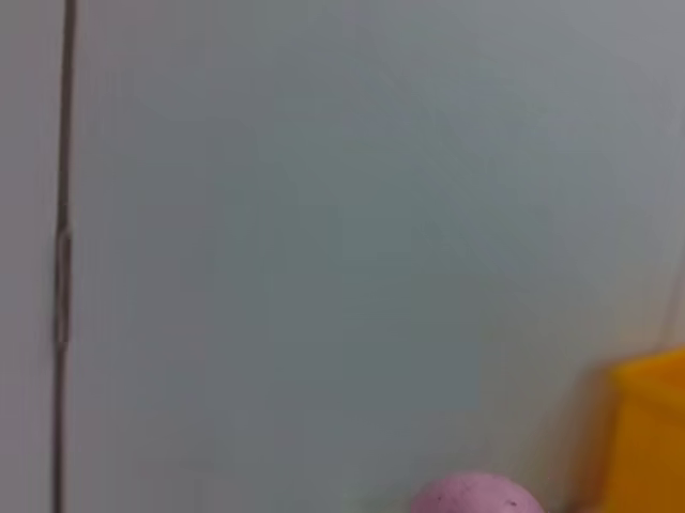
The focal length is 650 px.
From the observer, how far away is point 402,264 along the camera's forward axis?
317mm

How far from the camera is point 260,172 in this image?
26.7cm

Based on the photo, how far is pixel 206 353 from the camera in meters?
0.276

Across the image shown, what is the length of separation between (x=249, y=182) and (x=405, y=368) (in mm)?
133

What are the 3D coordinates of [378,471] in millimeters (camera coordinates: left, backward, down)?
(-23, -347, 113)

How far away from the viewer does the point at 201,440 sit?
0.287m

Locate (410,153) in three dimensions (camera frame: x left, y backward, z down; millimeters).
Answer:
(-35, -302, -49)

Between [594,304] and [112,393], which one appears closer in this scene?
[112,393]

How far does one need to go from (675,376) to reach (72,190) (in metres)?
0.426

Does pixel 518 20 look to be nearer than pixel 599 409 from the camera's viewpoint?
Yes

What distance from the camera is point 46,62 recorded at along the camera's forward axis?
0.218m

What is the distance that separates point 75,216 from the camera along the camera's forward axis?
0.765 feet

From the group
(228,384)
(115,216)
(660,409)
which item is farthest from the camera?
(660,409)

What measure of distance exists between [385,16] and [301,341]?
0.148 metres

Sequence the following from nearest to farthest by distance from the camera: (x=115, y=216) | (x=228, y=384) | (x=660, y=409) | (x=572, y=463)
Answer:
(x=115, y=216), (x=228, y=384), (x=660, y=409), (x=572, y=463)

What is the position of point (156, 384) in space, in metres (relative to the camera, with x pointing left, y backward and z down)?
(0.073, -0.267, 0.051)

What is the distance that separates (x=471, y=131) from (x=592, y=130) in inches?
3.70

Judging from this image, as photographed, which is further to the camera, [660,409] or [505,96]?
[660,409]

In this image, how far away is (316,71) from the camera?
269 mm

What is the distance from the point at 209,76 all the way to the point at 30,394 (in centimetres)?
13.6

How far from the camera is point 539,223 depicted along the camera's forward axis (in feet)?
1.183

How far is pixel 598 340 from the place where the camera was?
0.426 meters

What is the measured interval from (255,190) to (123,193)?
0.174ft
